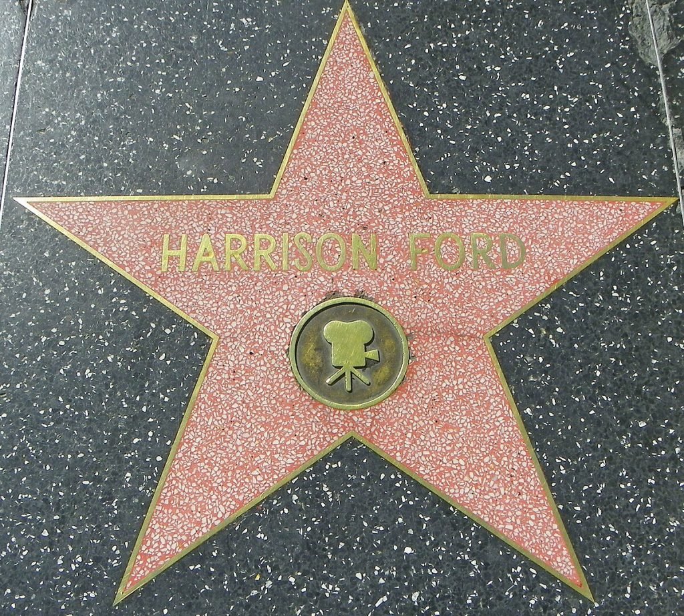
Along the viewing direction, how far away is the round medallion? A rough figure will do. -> approximately 93 centimeters
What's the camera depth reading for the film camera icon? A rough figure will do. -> approximately 93 centimeters
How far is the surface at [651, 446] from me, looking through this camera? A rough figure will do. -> approximately 93 centimeters
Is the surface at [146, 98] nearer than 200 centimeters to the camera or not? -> yes
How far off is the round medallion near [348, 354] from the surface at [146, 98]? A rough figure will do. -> approximately 45 centimeters
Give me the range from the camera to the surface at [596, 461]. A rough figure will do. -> approximately 92 centimeters
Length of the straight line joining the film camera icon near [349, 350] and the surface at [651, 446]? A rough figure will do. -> approximately 40 centimeters
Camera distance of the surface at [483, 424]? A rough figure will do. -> approximately 92 centimeters
